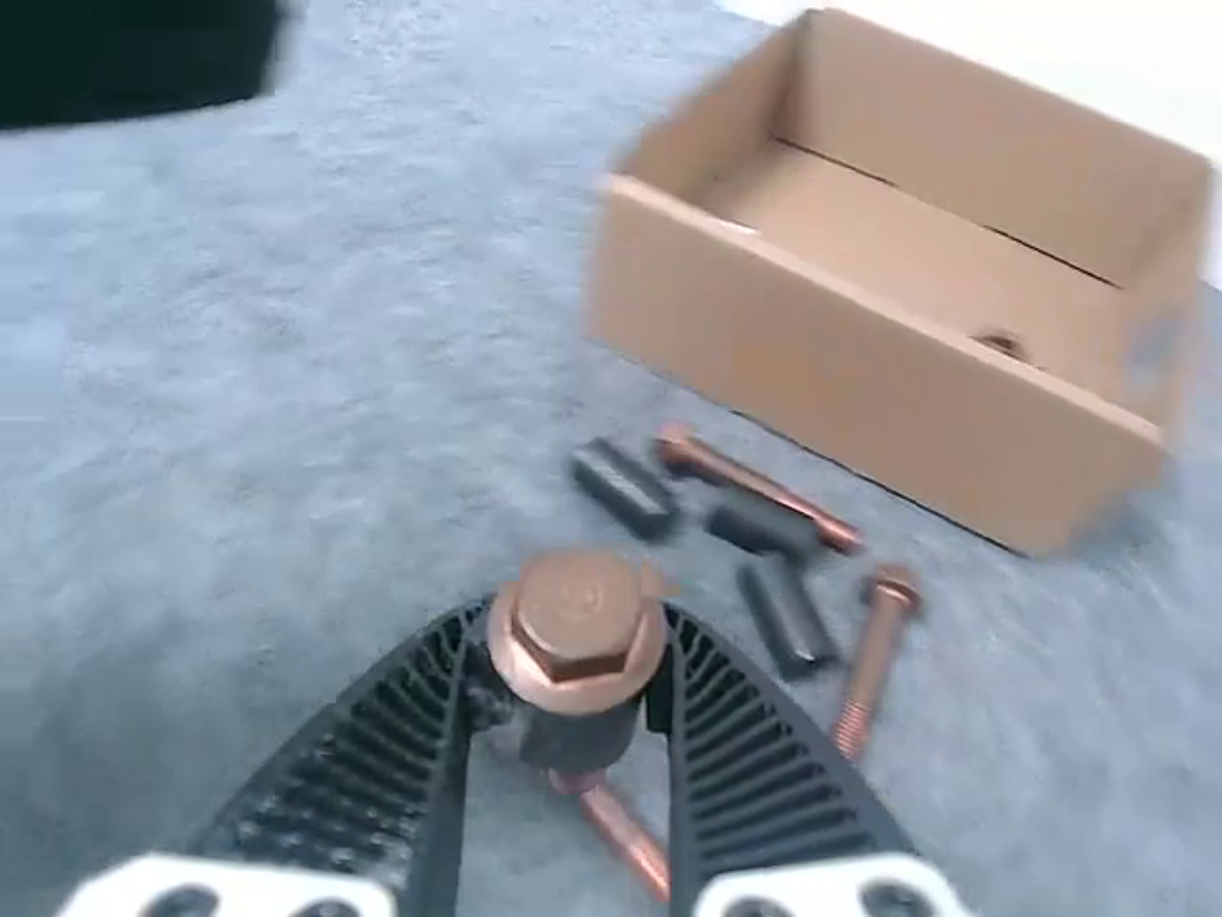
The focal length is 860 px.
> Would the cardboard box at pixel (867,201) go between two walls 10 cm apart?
No
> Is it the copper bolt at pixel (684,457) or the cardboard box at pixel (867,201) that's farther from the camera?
The cardboard box, I'd say.
